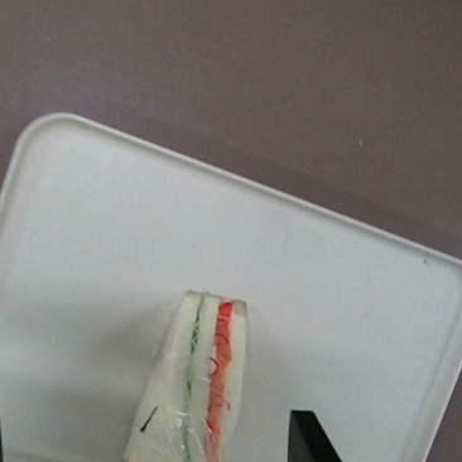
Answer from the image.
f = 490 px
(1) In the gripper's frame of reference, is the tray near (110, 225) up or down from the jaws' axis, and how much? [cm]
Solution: up by 4.5 centimetres
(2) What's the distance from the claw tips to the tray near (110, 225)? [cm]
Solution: 21.0 centimetres
